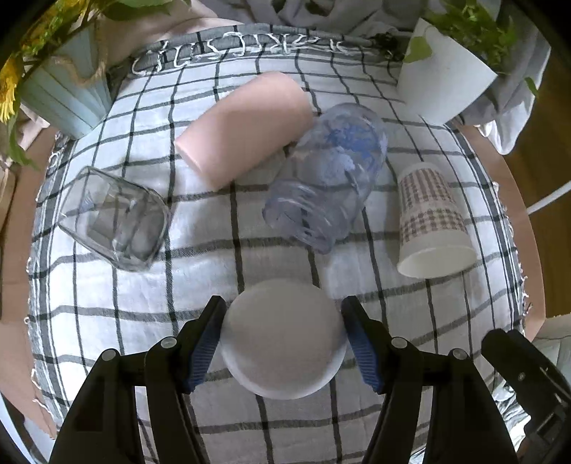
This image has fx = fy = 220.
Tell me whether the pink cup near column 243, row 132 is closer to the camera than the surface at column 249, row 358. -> Nope.
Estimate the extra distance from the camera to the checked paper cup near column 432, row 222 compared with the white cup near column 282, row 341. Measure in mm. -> 52
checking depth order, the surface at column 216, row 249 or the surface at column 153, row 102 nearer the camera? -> surface at column 216, row 249
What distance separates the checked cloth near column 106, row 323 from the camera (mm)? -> 140
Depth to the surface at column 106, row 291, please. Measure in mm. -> 149
